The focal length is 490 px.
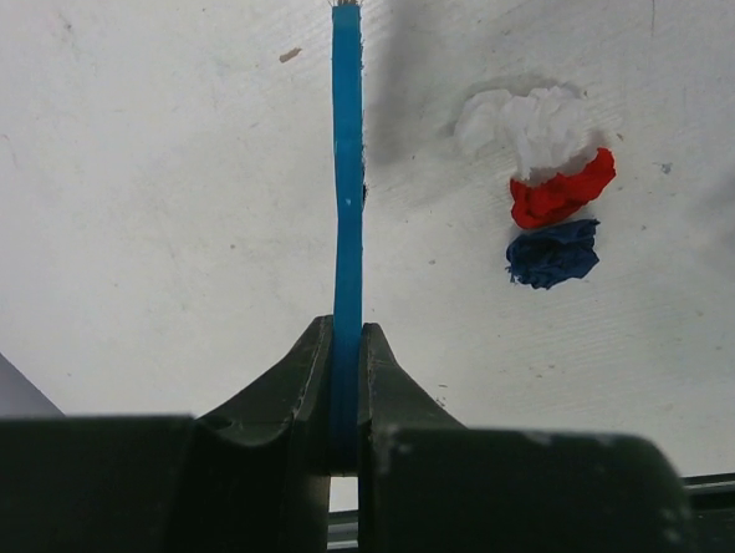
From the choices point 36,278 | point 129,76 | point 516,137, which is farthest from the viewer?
point 36,278

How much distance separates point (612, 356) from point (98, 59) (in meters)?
0.334

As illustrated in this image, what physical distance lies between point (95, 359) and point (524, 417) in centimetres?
34.7

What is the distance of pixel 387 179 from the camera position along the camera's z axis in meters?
0.260

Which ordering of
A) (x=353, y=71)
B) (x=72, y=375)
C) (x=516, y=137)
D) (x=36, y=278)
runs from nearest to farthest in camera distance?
1. (x=353, y=71)
2. (x=516, y=137)
3. (x=36, y=278)
4. (x=72, y=375)

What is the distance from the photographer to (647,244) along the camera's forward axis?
0.806ft

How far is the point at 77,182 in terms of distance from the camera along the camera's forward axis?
0.309 metres

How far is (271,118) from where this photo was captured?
256 millimetres

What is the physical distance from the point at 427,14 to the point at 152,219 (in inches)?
8.17

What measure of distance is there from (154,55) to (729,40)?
262 mm

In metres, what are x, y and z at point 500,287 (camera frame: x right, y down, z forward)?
(0.076, 0.006, 0.279)

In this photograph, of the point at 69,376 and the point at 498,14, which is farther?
the point at 69,376

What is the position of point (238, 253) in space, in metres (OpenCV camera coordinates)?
(-0.082, -0.015, 0.311)

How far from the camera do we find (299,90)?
0.803ft

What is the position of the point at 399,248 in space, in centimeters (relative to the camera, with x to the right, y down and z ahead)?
(1.9, -1.6, 28.1)

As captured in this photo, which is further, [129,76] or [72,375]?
[72,375]

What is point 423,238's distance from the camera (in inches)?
10.79

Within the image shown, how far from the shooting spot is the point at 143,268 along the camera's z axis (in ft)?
1.108

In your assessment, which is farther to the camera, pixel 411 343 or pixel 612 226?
pixel 411 343

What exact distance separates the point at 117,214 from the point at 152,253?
3.3 centimetres

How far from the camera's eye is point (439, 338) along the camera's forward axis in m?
0.310

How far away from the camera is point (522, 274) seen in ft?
0.829

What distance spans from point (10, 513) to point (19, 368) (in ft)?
1.691
